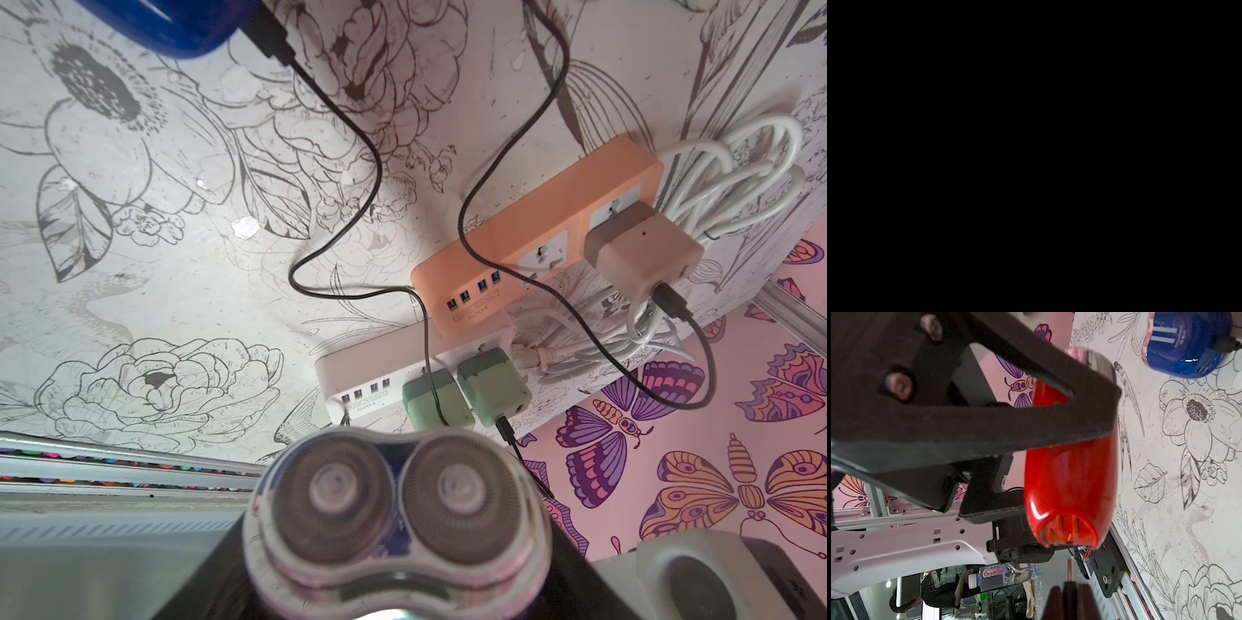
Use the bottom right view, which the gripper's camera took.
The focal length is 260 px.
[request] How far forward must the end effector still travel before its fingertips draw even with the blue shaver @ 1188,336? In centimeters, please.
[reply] roughly 14.5 centimeters
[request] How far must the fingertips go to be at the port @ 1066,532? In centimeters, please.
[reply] roughly 2.7 centimeters
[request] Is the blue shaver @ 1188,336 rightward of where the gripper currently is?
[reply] yep
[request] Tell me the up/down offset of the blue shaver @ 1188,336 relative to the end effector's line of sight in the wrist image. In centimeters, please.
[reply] 7.1 centimeters up
